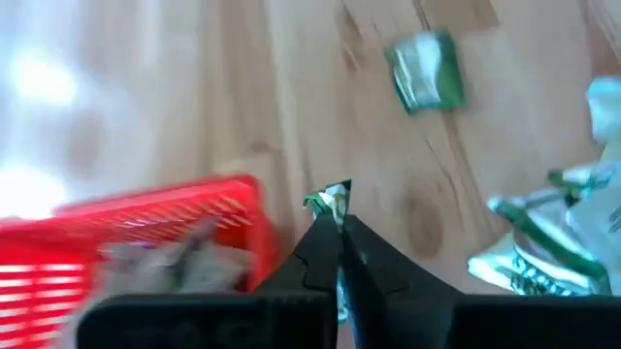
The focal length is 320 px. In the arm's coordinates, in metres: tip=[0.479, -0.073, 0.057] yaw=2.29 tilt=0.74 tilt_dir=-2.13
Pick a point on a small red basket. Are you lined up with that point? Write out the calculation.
Small red basket: pixel (50, 257)
Going straight down, the gripper lands at: (360, 251)
Error right in the picture ~ -0.174 m
Error up in the picture ~ -0.002 m
Picture right, in the arm's axes = (cos(yaw), sin(yaw)) = (cos(2.29), sin(2.29)) = (-0.659, 0.752)
Picture up, in the arm's axes = (-sin(yaw), cos(yaw)) = (-0.752, -0.659)
Move = error right * picture right + error up * picture up = -0.174 * (-0.659, 0.752) + (-0.002) * (-0.752, -0.659) = (0.116, -0.130) m
Target = tip + move = (0.479, -0.073) + (0.116, -0.130) = (0.595, -0.203) m
Length of the move = sqrt(0.116**2 + (-0.130)**2) = 0.174 m
Lined up (within 0.02 m)? 0.174 >= 0.02, so no
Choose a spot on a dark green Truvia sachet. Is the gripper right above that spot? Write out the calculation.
Dark green Truvia sachet: pixel (421, 54)
Going straight down, the gripper lands at: (360, 251)
Error right in the picture ~ 0.041 m
Error up in the picture ~ 0.105 m
Picture right, in the arm's axes = (cos(yaw), sin(yaw)) = (cos(2.29), sin(2.29)) = (-0.659, 0.752)
Picture up, in the arm's axes = (-sin(yaw), cos(yaw)) = (-0.752, -0.659)
Move = error right * picture right + error up * picture up = 0.041 * (-0.659, 0.752) + 0.105 * (-0.752, -0.659) = (-0.106, -0.038) m
Target = tip + move = (0.479, -0.073) + (-0.106, -0.038) = (0.373, -0.111) m
Length of the move = sqrt((-0.106)**2 + (-0.038)**2) = 0.113 m
Lined up (within 0.02 m)? 0.113 >= 0.02, so no
